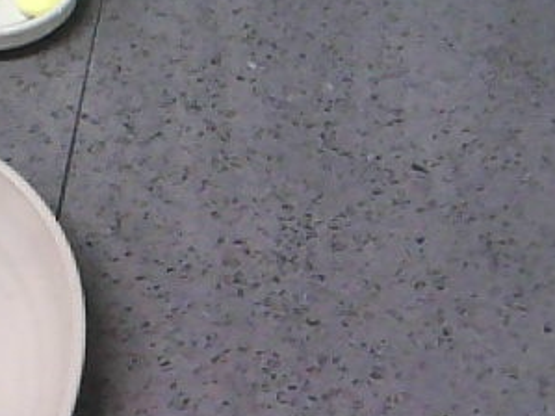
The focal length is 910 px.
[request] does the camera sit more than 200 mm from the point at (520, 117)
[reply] yes
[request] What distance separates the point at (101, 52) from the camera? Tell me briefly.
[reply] Close to 368 mm.
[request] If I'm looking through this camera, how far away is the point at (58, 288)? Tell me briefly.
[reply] 258 mm.
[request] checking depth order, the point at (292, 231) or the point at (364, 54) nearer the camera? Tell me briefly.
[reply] Going with the point at (292, 231).
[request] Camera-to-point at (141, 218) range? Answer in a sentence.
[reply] I'd say 309 mm.
